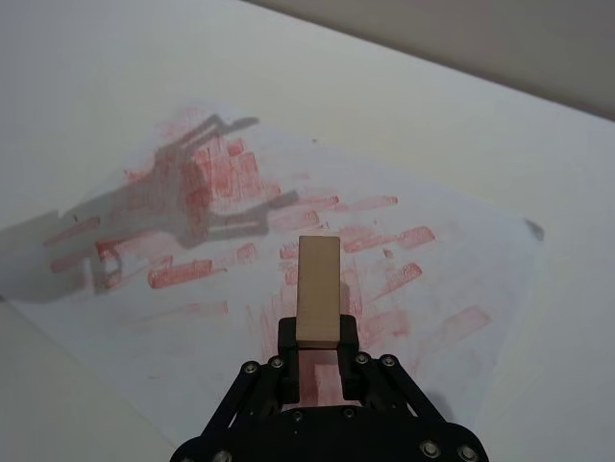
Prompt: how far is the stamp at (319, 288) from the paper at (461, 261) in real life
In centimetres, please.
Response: 10.0 centimetres.

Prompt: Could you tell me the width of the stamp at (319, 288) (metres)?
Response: 0.019 metres.

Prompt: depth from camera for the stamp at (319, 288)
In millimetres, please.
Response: 164 millimetres.

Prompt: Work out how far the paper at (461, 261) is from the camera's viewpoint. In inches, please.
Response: 8.6 inches.

